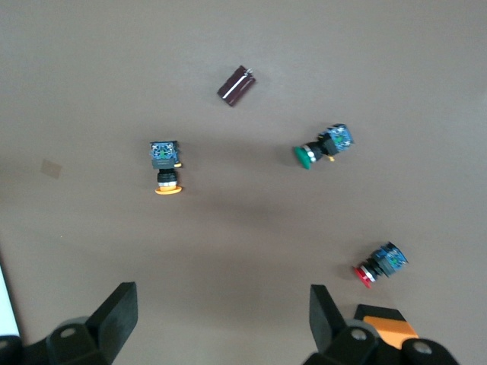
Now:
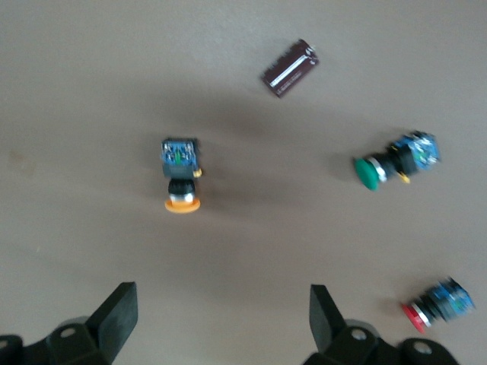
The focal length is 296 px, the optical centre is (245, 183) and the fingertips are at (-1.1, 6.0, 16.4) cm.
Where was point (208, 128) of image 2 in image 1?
[184, 132]
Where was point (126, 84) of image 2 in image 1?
[124, 105]
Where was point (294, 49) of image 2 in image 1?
[236, 72]
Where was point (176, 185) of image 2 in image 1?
[162, 175]
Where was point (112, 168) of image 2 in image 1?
[116, 166]
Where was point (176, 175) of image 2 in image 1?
[162, 166]
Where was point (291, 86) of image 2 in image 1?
[238, 98]
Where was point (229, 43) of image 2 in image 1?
[194, 72]
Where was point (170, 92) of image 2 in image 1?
[155, 108]
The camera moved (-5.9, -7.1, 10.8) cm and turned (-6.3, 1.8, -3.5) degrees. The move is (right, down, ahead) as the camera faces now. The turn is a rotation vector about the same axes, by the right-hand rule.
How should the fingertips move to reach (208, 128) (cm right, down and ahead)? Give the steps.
In image 1: (184, 132)
Lens distortion: small
Corrected for the turn = (184, 132) rotated by (6.3, -1.8, 3.5) degrees = (177, 93)
Shift in y = 93 - 128 = -35 px
Pixels from centre = 93 - 183 = -90 px
Depth = (focal length * move down - pixels from centre * move ahead) / shift = (296 * (-7.1) - (-90) * 10.8) / (-35) = (-2101.6 - (-972)) / (-35) = -1129.6 / (-35) = 32.3 cm
Right of the camera = (x - centre x) * depth / focal length = (208 - 245) * 32.3 / 296 = -4.0 cm
Down from the camera = (y - centre y) * depth / focal length = (128 - 183) * 32.3 / 296 = -6.0 cm
Offset = (right, down, depth) - fingertips = (-4.0, -6.0, 32.3) - (-1.1, 6.0, 16.4) = (-2.9, -12.0, 15.9) cm
Between the fingers? no
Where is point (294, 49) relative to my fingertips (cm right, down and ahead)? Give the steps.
In image 1: (236, 72)
Lens distortion: small
Corrected for the turn = (236, 72) rotated by (6.3, -1.8, 3.5) degrees = (234, 32)
Shift in x = 234 - 294 = -60 px
Pixels from centre = 234 - 245 = -11 px
Depth = (focal length * move right - pixels from centre * move ahead) / shift = (296 * (-5.9) - (-11) * 10.8) / (-60) = (-1746.4 - (-118.8)) / (-60) = -1627.6 / (-60) = 27.1 cm
Right of the camera ~ 4.5 cm
Down from the camera ~ -12.5 cm
Offset = (right, down, depth) - fingertips = (4.5, -12.5, 27.1) - (-1.1, 6.0, 16.4) = (5.6, -18.5, 10.7) cm
Between the fingers? no
